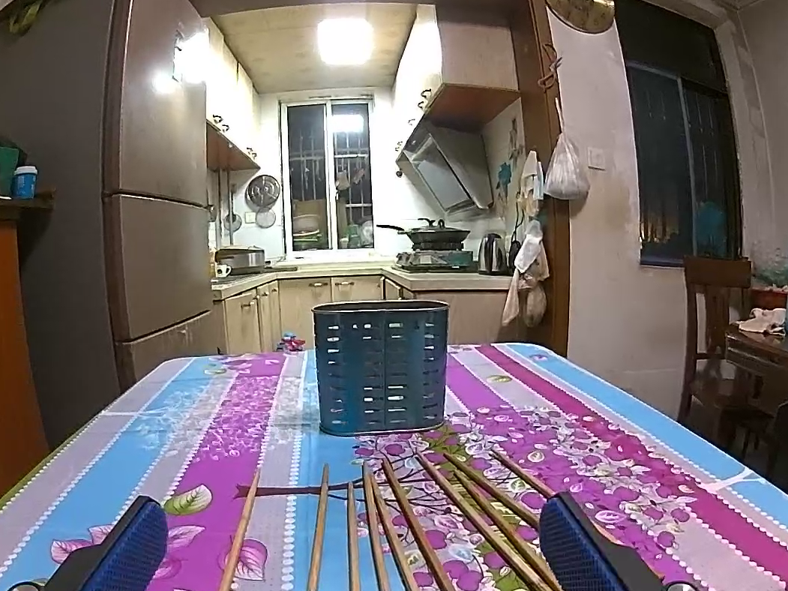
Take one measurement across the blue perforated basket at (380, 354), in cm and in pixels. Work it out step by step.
Physical size ≈ 14.4 cm
Edge pixels: (316, 370), (445, 363)
Size in the image = √((445 - 316)² + (370 - 363)²) = 129 px
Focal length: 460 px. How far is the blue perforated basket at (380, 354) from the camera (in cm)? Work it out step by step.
Distance from the camera = focal length · physical size / size in the image = 460 · 14.4 / 129 = 51.3 cm
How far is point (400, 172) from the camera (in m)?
3.60
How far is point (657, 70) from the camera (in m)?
1.48
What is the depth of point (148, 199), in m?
1.04
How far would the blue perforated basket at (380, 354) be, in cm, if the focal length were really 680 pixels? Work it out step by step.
Distance from the camera = focal length · physical size / size in the image = 680 · 14.4 / 129 = 75.9 cm
